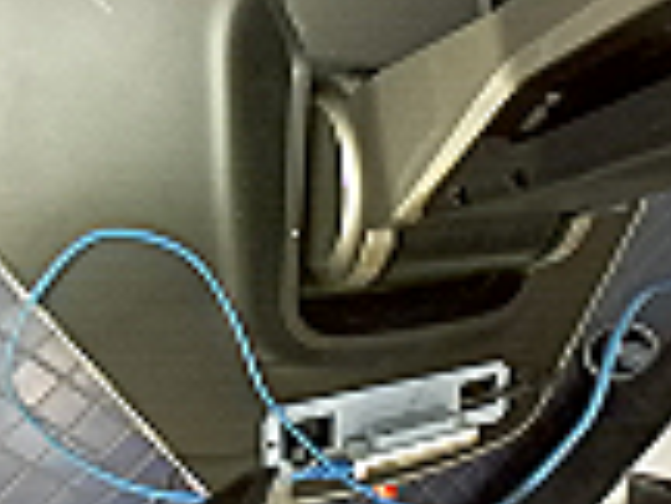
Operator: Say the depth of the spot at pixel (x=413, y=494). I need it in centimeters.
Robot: 98.2 cm
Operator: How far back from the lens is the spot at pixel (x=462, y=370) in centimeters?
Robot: 45.2 cm
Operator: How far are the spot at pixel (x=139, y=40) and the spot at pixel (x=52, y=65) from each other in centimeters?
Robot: 4.6 cm
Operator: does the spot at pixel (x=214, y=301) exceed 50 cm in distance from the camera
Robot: nope
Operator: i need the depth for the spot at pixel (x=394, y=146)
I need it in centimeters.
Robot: 26.5 cm
